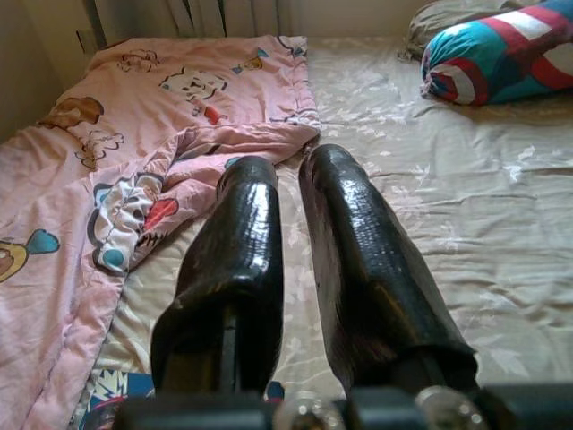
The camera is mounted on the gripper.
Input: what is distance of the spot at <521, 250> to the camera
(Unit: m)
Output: 0.554 m
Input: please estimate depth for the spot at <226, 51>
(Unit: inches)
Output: 44.7 in
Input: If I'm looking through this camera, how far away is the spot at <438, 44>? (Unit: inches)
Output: 34.7 in
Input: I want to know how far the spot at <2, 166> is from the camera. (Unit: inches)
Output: 27.3 in
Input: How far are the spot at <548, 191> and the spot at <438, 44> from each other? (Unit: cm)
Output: 44.5 cm
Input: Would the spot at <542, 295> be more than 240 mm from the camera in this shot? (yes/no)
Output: yes
